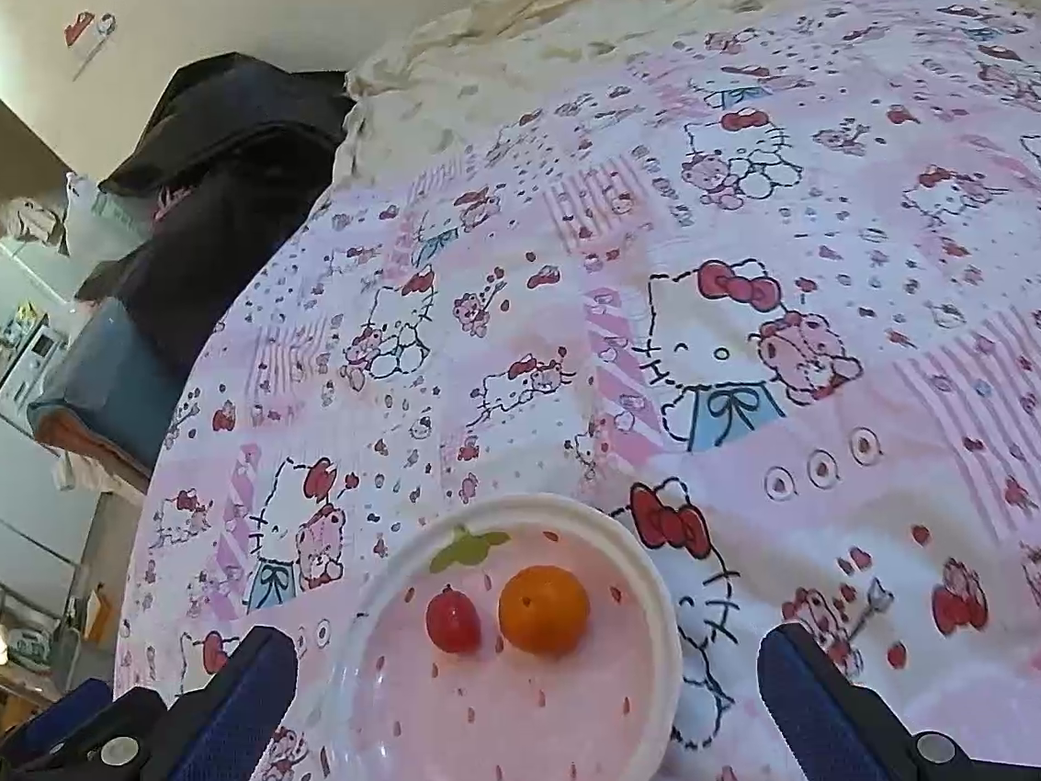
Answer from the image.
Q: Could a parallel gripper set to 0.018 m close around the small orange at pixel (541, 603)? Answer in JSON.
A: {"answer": false}
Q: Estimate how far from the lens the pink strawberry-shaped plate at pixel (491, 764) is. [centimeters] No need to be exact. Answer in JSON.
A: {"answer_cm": 25}
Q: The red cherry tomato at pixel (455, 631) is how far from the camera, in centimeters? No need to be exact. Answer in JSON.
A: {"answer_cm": 28}
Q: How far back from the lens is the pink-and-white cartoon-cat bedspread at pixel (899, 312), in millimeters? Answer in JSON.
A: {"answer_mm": 240}
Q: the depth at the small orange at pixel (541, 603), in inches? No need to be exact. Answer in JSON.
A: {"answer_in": 10}
